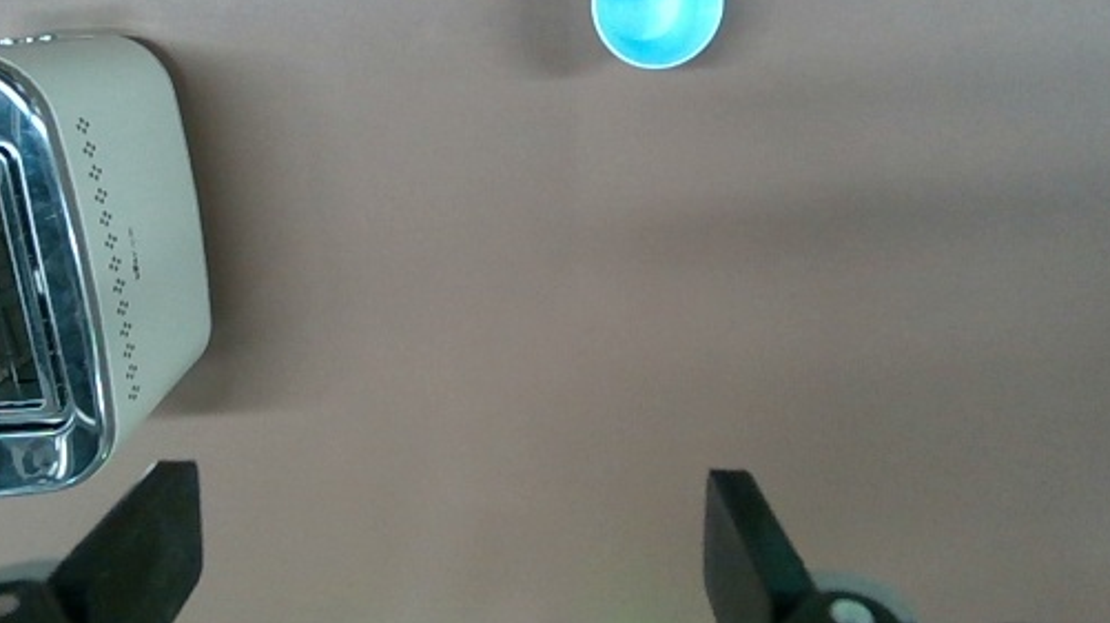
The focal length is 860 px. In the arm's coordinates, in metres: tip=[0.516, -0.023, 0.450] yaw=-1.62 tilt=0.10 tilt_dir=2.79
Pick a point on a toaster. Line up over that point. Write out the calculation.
Toaster: at (29, 154)
Going straight down, the gripper lands at: (513, 158)
Offset right in the image ≈ -0.243 m
Offset up in the image ≈ 0.032 m
Image right, in the arm's axes = (cos(yaw), sin(yaw)) = (cos(-1.62), sin(-1.62)) = (-0.049, -0.999)
Image up, in the arm's axes = (-sin(yaw), cos(yaw)) = (0.999, -0.049)
Move = offset right × image right + offset up × image up = -0.243 × (-0.049, -0.999) + 0.032 × (0.999, -0.049) = (0.044, 0.241) m
New position = tip + move = (0.516, -0.023) + (0.044, 0.241) = (0.560, 0.218) m
Distance to move = √(0.044² + 0.241²) = 0.245 m
Lined up before the move (within 0.02 m)? 0.245 ≥ 0.02, so no
